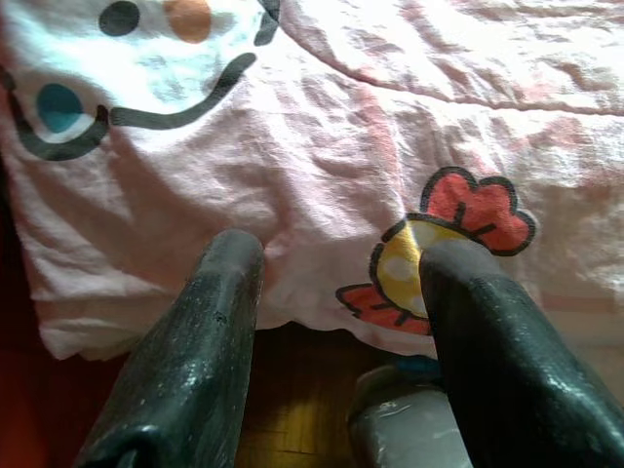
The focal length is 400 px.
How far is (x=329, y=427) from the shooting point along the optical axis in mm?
586

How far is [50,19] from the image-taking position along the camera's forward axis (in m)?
0.219

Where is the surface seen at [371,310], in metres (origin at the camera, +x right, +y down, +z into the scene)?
(0.034, 0.045, 0.224)

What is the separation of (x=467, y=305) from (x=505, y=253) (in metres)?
0.143

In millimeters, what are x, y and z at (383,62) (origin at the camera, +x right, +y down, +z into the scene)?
(38, -89, 204)

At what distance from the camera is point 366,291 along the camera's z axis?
215mm

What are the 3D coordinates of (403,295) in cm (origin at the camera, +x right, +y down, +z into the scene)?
(4.9, 3.4, 21.1)

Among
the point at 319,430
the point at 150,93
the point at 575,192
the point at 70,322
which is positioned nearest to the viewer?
the point at 575,192

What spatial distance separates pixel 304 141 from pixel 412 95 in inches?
2.37

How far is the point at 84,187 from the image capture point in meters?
0.221

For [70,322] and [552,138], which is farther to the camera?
[70,322]

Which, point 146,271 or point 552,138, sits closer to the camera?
point 552,138

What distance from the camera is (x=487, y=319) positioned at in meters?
0.066

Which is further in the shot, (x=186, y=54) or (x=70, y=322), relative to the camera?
(x=70, y=322)

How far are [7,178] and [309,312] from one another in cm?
19.8

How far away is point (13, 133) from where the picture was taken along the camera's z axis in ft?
0.738

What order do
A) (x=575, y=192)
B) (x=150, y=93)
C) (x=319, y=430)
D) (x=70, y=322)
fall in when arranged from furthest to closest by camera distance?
(x=319, y=430), (x=70, y=322), (x=150, y=93), (x=575, y=192)

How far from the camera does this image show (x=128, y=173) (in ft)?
0.695

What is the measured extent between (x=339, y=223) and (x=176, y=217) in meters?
0.089

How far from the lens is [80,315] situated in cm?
24.8

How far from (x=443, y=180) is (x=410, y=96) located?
1.83 inches

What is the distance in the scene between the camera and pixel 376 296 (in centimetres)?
21.6

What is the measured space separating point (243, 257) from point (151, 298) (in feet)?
0.611
